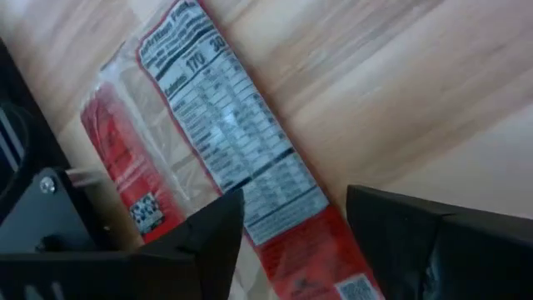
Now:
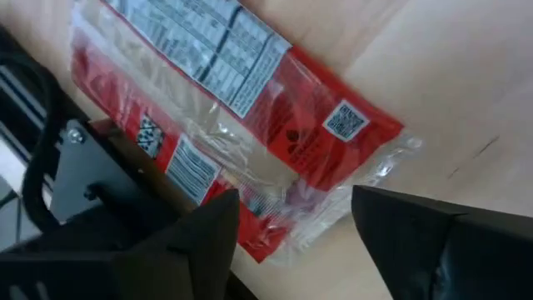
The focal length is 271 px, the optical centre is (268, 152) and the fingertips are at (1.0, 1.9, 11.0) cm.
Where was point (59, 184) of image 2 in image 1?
[5, 229]
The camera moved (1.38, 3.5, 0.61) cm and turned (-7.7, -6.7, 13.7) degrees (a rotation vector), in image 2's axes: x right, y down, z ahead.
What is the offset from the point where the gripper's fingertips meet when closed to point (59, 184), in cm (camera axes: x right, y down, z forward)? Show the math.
In image 1: (5, 229)
Lens distortion: small
Corrected for the turn = (5, 229) rotated by (7.7, 6.7, -13.7) degrees = (86, 234)
Parallax in y = 234 - 184 = 50 px
Pixels from centre = 234 - 152 = 82 px
Depth = (focal length × move down - pixels from centre × move ahead) / parallax = (271 × 3.5 - 82 × 0.61) / 50 = (948.5 - 50.02) / 50 = 898.48 / 50 = 18.0 cm
Right of the camera ≈ -14.1 cm
Down from the camera ≈ 2.1 cm
From the fingertips = (right, down, depth) - fingertips = (-14.1, 2.1, 18.0) - (1.0, 1.9, 11.0) = (-15.1, 0.2, 7.0) cm
Is that point where the fingertips would close? no
